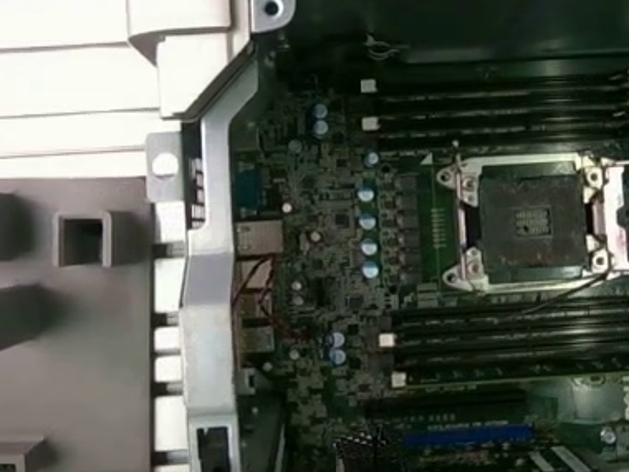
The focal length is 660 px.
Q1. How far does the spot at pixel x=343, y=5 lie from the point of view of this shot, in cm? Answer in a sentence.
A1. Looking through the camera, the spot at pixel x=343, y=5 is about 23 centimeters away.

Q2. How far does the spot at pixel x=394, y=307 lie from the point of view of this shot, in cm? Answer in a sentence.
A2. Looking through the camera, the spot at pixel x=394, y=307 is about 36 centimeters away.

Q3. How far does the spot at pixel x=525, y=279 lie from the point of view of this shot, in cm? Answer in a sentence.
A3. Looking through the camera, the spot at pixel x=525, y=279 is about 36 centimeters away.

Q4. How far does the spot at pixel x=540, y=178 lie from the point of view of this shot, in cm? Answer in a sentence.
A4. Looking through the camera, the spot at pixel x=540, y=178 is about 36 centimeters away.

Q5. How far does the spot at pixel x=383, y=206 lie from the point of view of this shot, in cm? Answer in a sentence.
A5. Looking through the camera, the spot at pixel x=383, y=206 is about 36 centimeters away.

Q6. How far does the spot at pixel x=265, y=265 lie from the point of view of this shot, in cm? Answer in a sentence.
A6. Looking through the camera, the spot at pixel x=265, y=265 is about 33 centimeters away.

